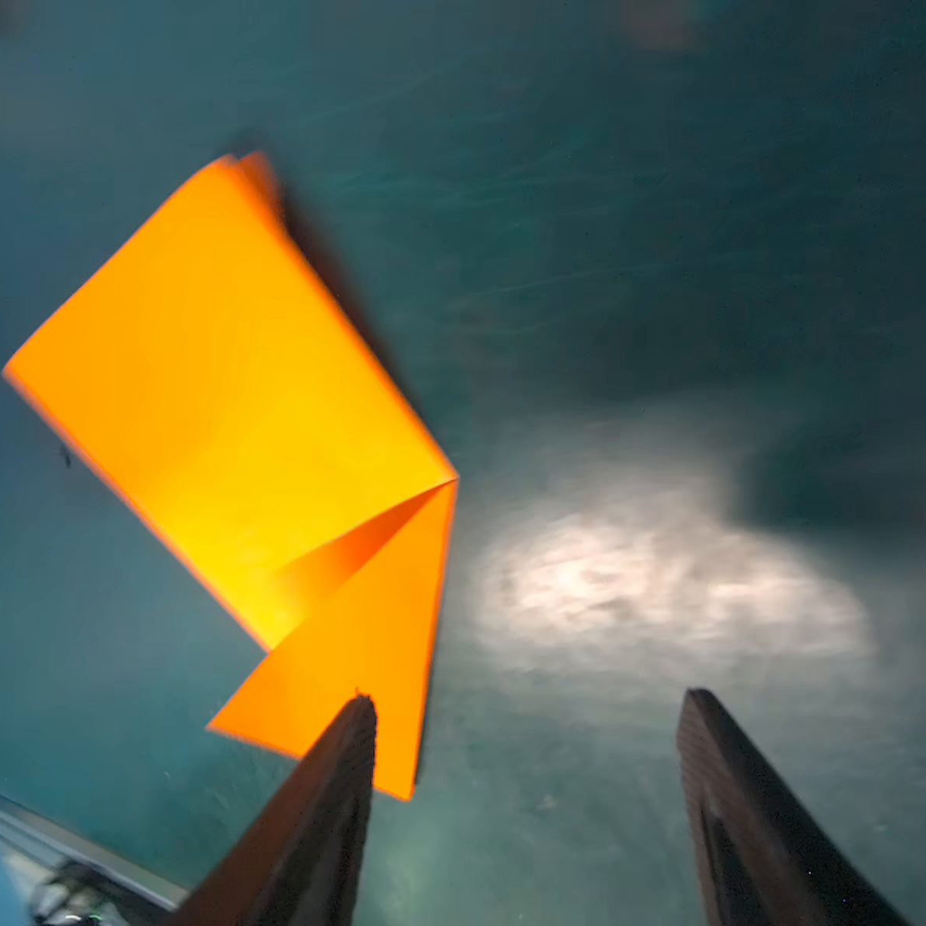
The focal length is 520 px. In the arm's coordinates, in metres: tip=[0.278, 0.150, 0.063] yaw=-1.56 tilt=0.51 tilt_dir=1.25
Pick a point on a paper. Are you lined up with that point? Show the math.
Paper: at (234, 417)
Where the gripper would land: (602, 574)
Gap right in the image ≈ -0.110 m
Gap up in the image ≈ 0.032 m
Image right, in the arm's axes = (cos(yaw), sin(yaw)) = (cos(-1.56), sin(-1.56)) = (0.011, -1.000)
Image up, in the arm's axes = (-sin(yaw), cos(yaw)) = (1.000, 0.011)
Move = gap right × image right + gap up × image up = -0.110 × (0.011, -1.000) + 0.032 × (1.000, 0.011) = (0.031, 0.110) m
New position = tip + move = (0.278, 0.150) + (0.031, 0.110) = (0.309, 0.260) m
Distance to move = √(0.031² + 0.110²) = 0.114 m
Lined up (within 0.02 m)? 0.114 ≥ 0.02, so no
